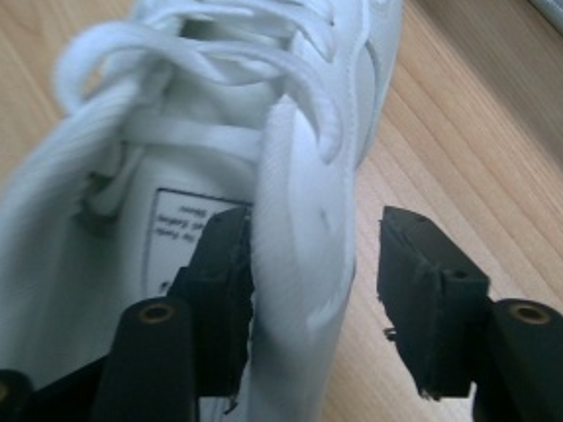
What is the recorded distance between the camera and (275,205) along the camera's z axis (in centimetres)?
8.3

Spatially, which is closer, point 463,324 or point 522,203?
point 463,324

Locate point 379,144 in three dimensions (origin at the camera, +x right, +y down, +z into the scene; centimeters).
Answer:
(4.2, -2.9, 18.5)

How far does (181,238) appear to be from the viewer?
0.099 meters

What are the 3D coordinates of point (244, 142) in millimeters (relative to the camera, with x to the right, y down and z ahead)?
(-8, -15, 93)

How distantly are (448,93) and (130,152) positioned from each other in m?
0.147

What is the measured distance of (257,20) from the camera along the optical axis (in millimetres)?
99

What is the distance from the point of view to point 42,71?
0.651 ft

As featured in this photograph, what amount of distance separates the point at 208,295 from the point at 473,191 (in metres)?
0.144

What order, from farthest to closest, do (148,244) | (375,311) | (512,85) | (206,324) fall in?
1. (512,85)
2. (375,311)
3. (148,244)
4. (206,324)

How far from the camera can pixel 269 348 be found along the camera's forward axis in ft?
0.240

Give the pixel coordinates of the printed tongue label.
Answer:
(185, 234)

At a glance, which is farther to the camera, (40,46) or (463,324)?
(40,46)

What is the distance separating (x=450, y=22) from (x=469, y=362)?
0.175 meters

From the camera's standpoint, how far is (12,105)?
0.194 meters

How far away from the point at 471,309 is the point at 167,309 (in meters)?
0.050

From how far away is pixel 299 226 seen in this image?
0.083 m

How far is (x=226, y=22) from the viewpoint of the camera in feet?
0.337
